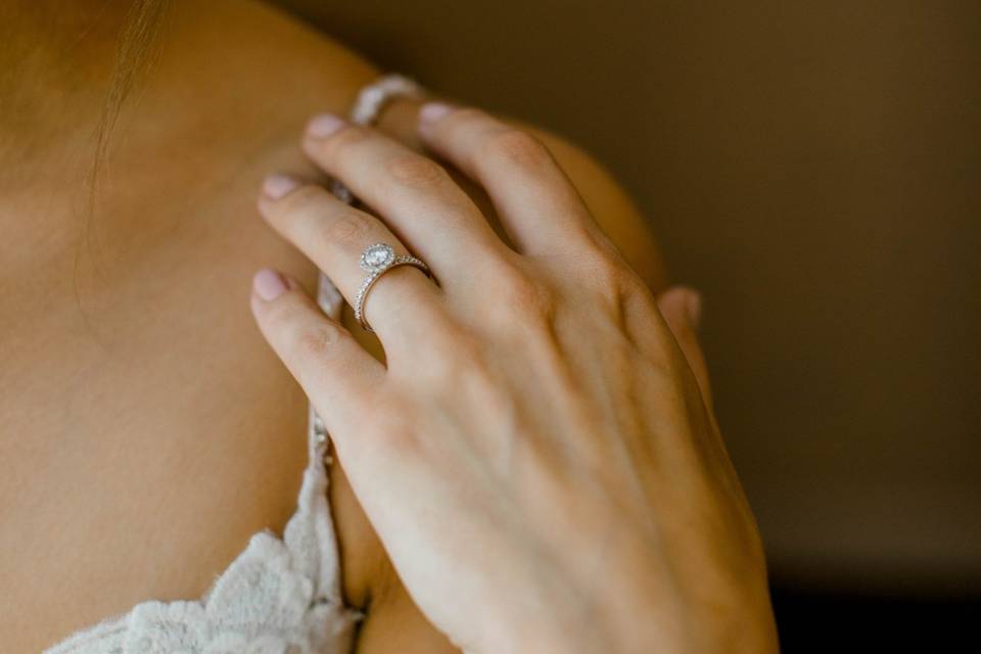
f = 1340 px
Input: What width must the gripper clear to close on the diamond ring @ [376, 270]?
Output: 1.9 centimeters or so.
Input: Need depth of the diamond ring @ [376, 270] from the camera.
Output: Maybe 31.9 centimeters.
